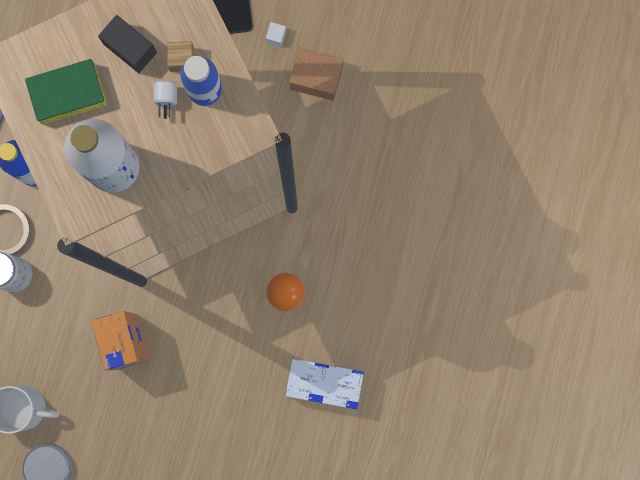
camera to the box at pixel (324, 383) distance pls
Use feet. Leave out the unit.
7.0
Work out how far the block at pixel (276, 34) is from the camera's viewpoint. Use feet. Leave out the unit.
7.3
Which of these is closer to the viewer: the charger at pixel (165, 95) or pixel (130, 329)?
charger at pixel (165, 95)
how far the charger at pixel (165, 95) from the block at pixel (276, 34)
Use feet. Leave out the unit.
2.4
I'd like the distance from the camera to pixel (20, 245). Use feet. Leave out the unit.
7.2
